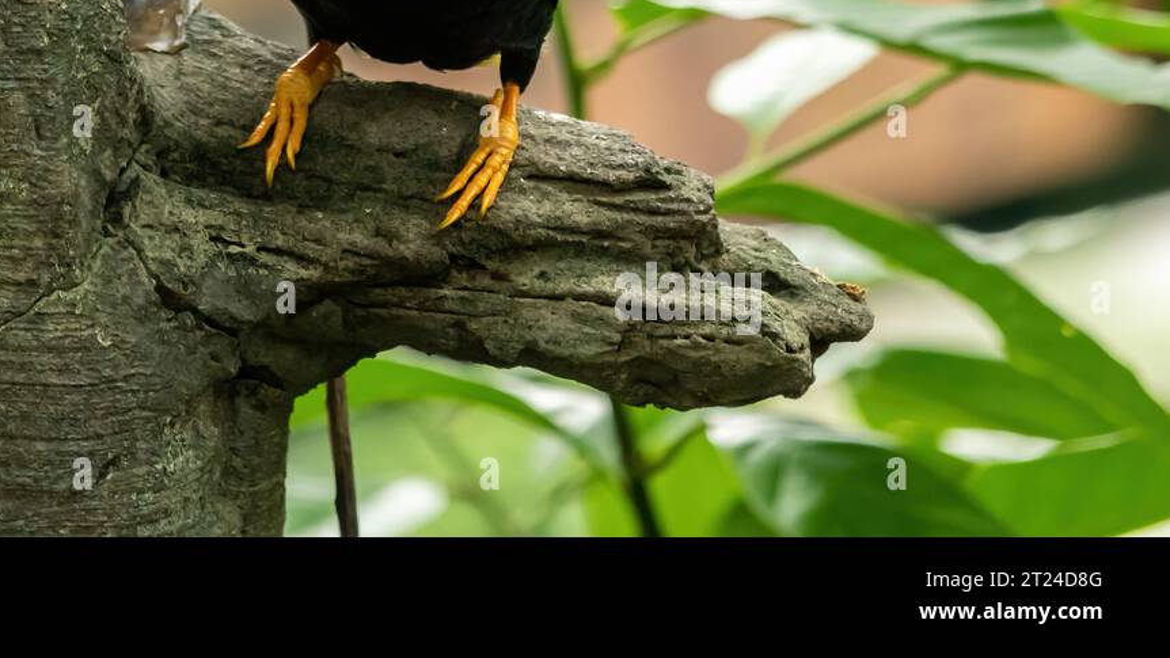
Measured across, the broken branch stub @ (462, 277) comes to one hundred millimetres.
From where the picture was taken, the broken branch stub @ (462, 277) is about one thousand fifteen millimetres away.
